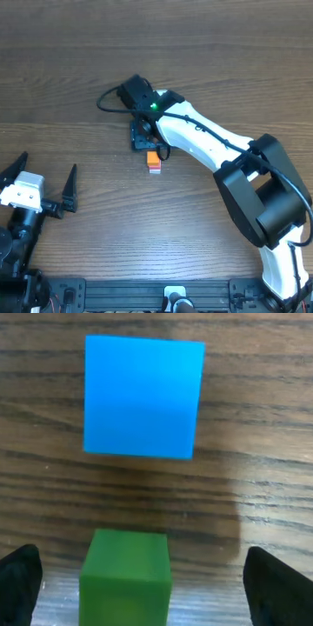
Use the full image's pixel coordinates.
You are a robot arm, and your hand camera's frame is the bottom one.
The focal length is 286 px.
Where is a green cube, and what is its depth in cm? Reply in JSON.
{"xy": [125, 575], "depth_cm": 8.1}
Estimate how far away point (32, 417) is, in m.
0.094
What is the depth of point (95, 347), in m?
0.064
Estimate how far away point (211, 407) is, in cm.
9.3
